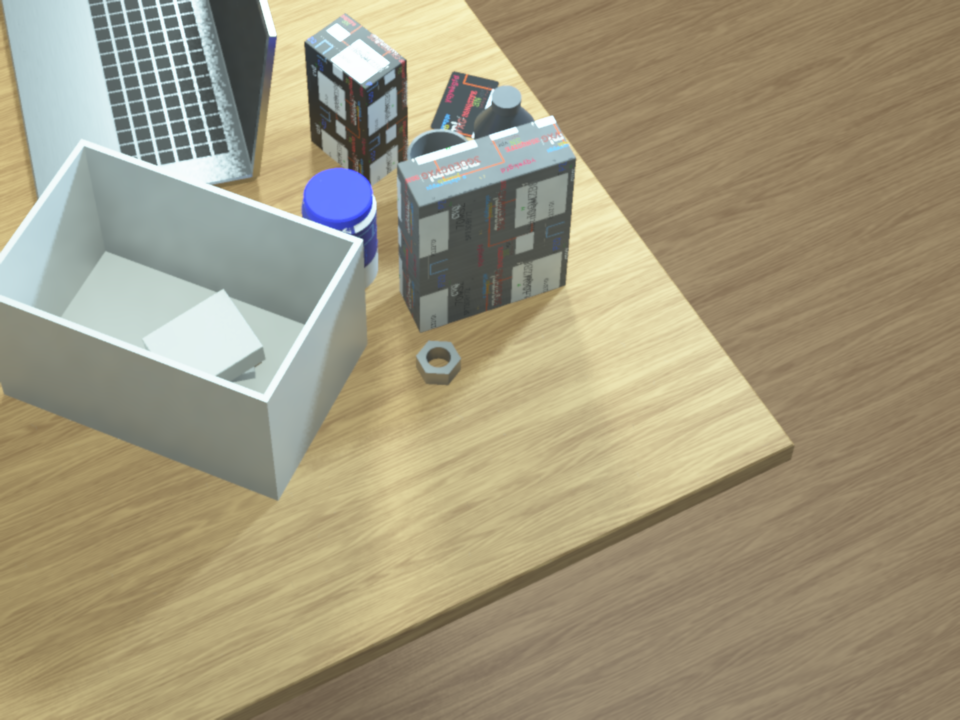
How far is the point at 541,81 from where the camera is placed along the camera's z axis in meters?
3.614

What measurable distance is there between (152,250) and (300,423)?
0.901 feet

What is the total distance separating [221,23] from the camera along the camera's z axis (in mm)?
2353

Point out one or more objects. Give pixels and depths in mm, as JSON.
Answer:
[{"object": "box", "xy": [209, 339], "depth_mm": 2049}]

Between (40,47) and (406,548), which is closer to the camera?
(406,548)

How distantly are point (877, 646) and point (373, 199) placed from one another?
123.3 centimetres

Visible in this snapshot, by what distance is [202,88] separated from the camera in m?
2.349

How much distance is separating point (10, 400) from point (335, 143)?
0.436 metres

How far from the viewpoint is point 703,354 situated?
217.6 centimetres

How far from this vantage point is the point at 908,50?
3.668m

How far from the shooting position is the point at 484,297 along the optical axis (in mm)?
2179

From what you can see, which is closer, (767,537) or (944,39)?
(767,537)

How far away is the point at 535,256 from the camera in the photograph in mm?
2158

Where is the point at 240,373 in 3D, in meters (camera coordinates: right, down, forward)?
(-0.229, 0.013, 2.075)

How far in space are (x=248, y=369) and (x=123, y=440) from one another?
14.4cm

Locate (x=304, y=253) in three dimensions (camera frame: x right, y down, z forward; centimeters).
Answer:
(-16.8, -10.2, 208.4)

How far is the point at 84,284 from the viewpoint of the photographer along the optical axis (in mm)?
2208
